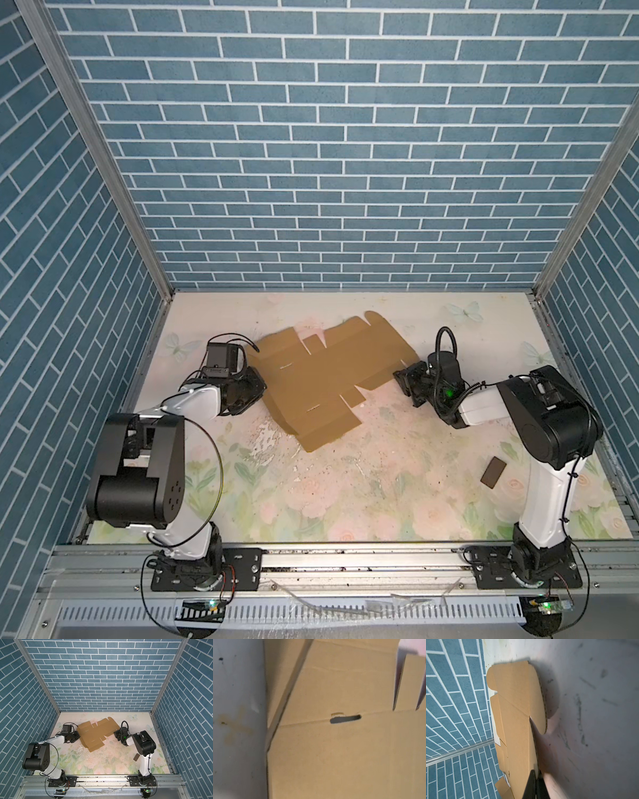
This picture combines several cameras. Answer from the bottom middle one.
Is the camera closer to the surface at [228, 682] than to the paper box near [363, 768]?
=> Yep
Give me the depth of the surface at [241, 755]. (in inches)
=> 4.3
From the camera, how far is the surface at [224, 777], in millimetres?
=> 103
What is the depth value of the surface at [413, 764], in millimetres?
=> 246
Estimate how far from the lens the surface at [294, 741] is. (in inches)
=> 5.1
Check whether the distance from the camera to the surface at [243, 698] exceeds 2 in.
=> Yep
